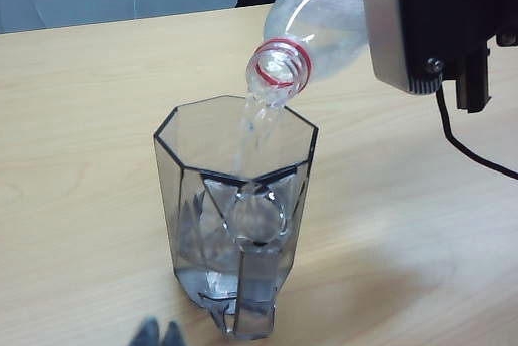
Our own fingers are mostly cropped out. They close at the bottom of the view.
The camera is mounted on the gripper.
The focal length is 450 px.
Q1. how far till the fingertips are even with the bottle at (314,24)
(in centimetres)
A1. Approx. 18.5 centimetres

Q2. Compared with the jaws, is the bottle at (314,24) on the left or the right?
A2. Right

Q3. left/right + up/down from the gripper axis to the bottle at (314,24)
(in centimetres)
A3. 6.6 centimetres right; 2.2 centimetres up

